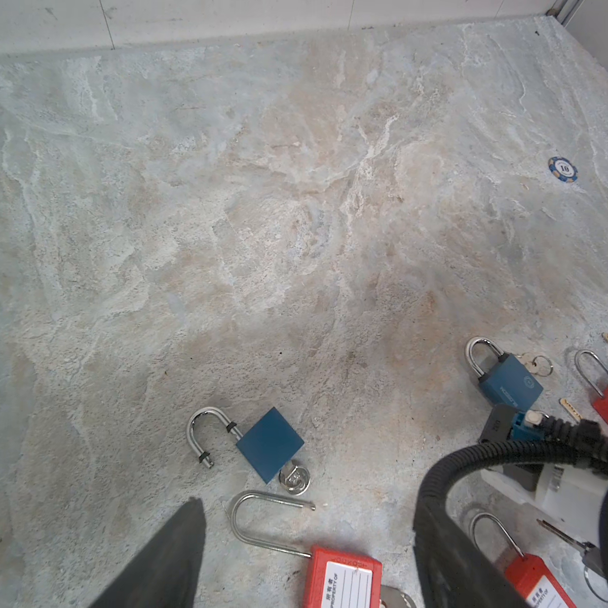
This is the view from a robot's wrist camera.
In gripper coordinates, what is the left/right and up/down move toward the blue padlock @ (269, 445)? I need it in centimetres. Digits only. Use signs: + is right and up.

(-2.7, -9.4)

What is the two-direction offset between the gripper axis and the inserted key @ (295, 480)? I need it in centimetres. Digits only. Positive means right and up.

(-0.8, -11.5)

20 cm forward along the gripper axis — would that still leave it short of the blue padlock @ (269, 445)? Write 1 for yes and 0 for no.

0

